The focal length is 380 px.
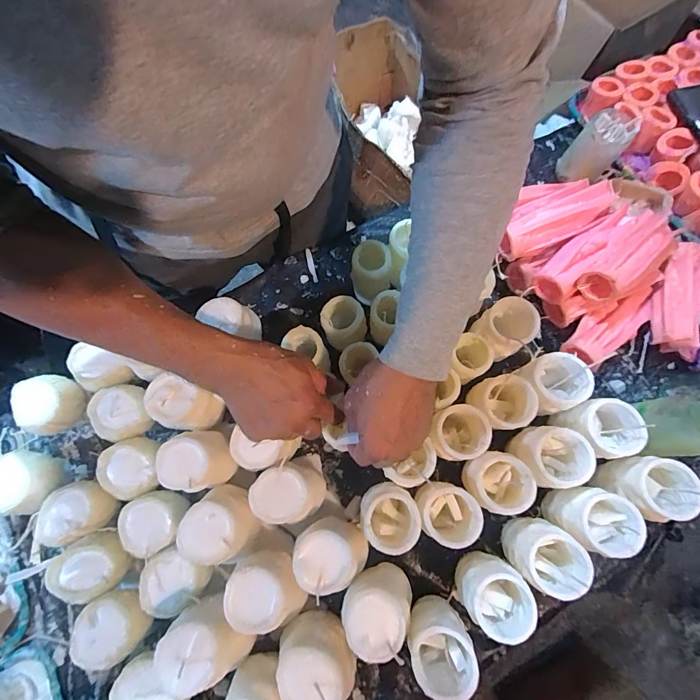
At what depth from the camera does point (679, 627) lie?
3.460 feet

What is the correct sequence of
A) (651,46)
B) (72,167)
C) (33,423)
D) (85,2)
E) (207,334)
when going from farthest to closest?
(651,46)
(33,423)
(207,334)
(72,167)
(85,2)

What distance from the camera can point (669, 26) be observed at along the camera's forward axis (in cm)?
98.4

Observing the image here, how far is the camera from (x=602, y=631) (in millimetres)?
1054

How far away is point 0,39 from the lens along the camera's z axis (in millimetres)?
159

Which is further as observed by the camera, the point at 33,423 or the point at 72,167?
the point at 33,423

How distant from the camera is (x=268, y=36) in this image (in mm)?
210

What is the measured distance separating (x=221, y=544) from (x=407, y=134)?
83.2 cm

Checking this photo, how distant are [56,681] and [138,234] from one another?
526mm

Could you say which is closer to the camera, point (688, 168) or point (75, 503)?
point (75, 503)

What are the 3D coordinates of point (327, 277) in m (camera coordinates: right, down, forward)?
(-0.035, -0.113, 0.586)

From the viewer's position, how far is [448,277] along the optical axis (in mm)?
311

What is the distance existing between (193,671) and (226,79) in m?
0.486

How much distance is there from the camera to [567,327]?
1.814 ft

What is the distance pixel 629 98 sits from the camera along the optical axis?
0.605 metres

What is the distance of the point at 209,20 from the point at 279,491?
0.385 meters

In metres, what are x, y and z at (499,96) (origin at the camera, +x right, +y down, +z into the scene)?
(0.110, -0.186, 0.276)

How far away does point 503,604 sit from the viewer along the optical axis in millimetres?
381

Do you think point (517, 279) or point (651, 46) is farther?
point (651, 46)

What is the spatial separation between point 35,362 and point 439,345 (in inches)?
40.34

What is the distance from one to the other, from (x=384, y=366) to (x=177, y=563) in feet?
1.086

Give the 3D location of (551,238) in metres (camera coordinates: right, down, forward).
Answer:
(0.276, -0.153, 0.516)

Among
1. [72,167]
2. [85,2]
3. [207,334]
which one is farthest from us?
[207,334]
